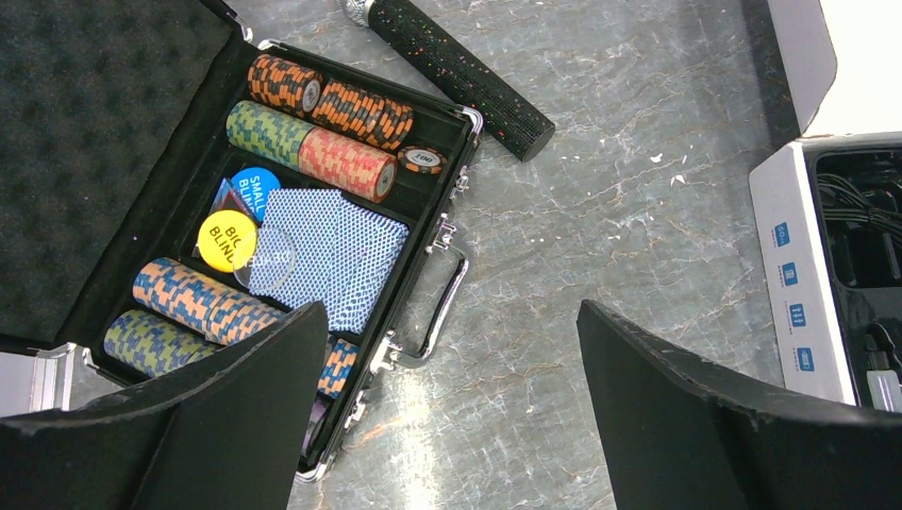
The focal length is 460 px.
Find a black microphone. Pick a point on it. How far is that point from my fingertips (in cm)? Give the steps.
Where the fingertips would meet: pixel (452, 313), depth: about 14.9 cm
Black microphone: pixel (521, 128), depth: about 35.8 cm
Ahead = object depth - fingertip depth = 35.8 - 14.9 = 20.9 cm
Right of the fingertips: about 5.1 cm
Down from the fingertips: about -11.9 cm
Straight-line distance = sqrt(ahead^2 + right^2 + down^2) = sqrt(20.9^2 + 5.1^2 + (-11.9)^2) = 24.6 cm
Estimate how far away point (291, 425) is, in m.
0.12
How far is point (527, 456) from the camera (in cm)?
33.9
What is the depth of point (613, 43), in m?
0.40
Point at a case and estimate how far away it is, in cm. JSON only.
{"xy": [127, 77], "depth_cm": 33.5}
